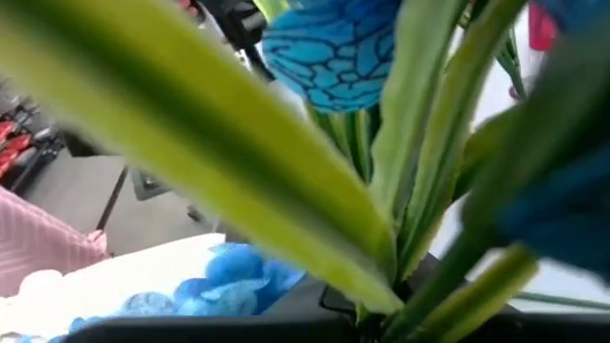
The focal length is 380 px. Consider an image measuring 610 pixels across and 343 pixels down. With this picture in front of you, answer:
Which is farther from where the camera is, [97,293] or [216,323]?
[97,293]

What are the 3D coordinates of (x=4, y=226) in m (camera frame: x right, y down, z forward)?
(-1.358, 0.252, 1.772)

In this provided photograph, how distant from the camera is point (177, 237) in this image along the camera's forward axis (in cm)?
206.9

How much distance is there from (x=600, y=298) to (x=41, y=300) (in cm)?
92.7

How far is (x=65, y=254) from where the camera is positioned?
1980 millimetres

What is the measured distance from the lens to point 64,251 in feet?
6.499

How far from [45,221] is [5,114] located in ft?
6.441

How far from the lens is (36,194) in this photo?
300.5 centimetres

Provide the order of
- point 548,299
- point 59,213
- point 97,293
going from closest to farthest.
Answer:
point 548,299
point 97,293
point 59,213

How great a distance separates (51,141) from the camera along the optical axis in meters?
3.556

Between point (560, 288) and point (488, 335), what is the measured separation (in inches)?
14.00

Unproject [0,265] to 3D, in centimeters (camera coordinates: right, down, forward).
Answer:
(-133.0, 41.1, 171.5)

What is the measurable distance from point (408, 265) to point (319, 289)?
0.020 meters

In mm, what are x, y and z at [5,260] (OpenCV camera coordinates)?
(-1326, 395, 1735)

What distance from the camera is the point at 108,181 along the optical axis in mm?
2844

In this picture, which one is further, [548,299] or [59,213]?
[59,213]

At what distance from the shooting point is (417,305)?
62mm

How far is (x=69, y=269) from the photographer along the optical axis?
1987mm

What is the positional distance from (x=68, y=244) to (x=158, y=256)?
5.028 feet

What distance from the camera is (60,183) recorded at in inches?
120.38

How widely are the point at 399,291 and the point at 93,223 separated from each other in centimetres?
276.8

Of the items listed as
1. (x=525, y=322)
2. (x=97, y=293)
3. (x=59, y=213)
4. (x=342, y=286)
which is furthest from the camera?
(x=59, y=213)
